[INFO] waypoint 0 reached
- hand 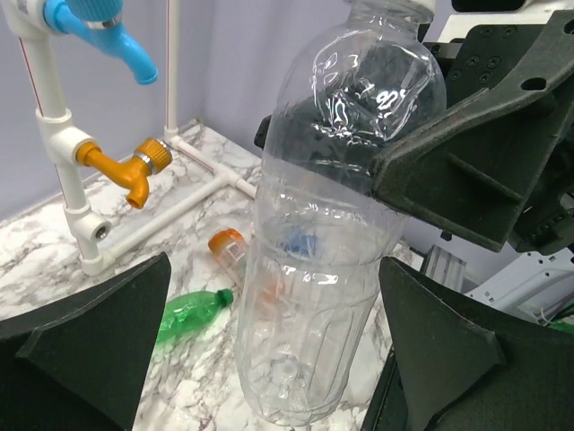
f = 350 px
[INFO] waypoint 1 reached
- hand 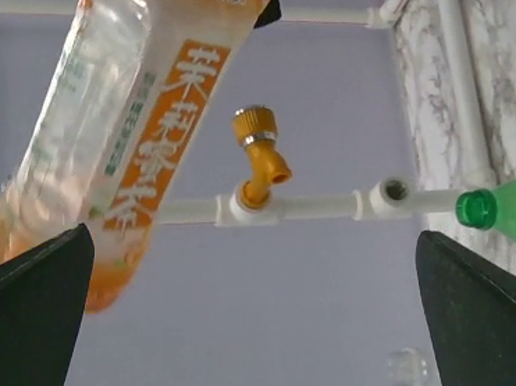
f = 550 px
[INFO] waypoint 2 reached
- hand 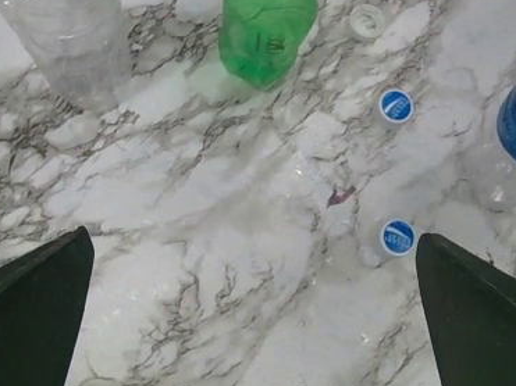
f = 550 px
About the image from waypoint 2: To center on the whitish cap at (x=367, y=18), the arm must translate right.
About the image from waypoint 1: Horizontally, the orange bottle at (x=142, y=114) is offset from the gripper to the left.
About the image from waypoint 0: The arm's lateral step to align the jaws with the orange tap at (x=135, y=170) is 165 millimetres left.
